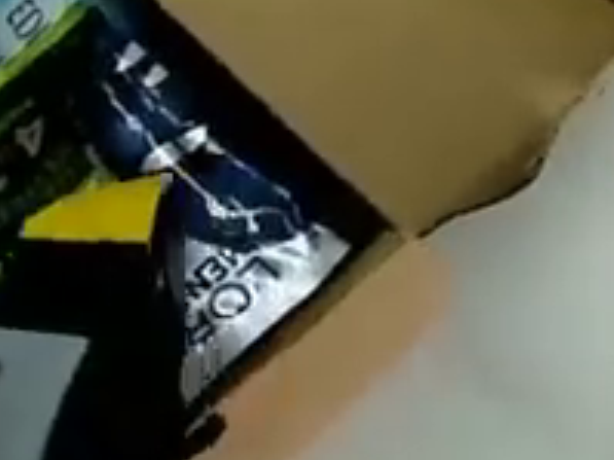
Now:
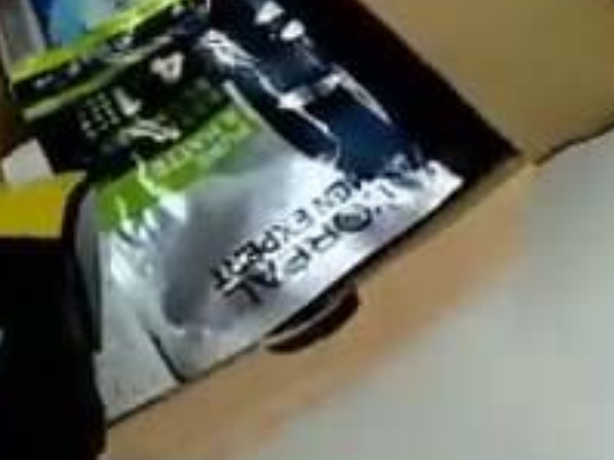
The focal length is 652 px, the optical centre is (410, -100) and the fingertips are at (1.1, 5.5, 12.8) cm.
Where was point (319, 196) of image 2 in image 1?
[190, 276]
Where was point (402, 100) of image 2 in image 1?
[273, 155]
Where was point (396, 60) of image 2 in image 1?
[254, 113]
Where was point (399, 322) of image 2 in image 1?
[290, 423]
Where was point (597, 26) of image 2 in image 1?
[513, 21]
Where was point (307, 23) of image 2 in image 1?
[169, 67]
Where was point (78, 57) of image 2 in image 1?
out of view
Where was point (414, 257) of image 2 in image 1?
[300, 346]
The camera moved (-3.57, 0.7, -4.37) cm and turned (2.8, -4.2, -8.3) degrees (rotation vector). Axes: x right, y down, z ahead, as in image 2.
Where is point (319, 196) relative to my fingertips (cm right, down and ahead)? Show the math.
In image 1: (190, 276)
Lens distortion: too large to triangulate
Depth by eye ~ 19.6 cm
Right of the camera ~ -3.0 cm
Down from the camera ~ 9.7 cm
Offset = (right, down, depth) - fingertips = (-3.0, 9.7, 19.6) - (1.1, 5.5, 12.8) = (-4.1, 4.2, 6.8) cm
If I closed now, would that point be between the fingertips? no
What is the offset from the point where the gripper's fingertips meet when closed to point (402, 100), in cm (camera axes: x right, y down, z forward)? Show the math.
In image 1: (273, 155)
Lens distortion: too large to triangulate
Depth by eye ~ 22.5 cm
Right of the camera ~ -0.3 cm
Down from the camera ~ 7.1 cm
Offset = (right, down, depth) - fingertips = (-0.3, 7.1, 22.5) - (1.1, 5.5, 12.8) = (-1.4, 1.6, 9.7) cm
If I closed now, would that point be between the fingertips? no
